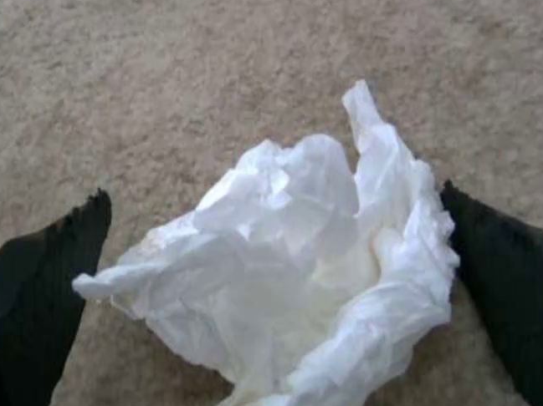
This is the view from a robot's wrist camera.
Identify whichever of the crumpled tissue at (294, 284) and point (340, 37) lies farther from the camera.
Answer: point (340, 37)
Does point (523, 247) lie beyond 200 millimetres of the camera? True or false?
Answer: False
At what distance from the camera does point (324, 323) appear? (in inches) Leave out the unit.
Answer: 3.8
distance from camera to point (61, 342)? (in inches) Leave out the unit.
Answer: 3.5
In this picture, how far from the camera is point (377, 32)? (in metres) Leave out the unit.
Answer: 0.165
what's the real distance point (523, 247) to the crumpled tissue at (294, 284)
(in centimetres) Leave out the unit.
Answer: 5.0
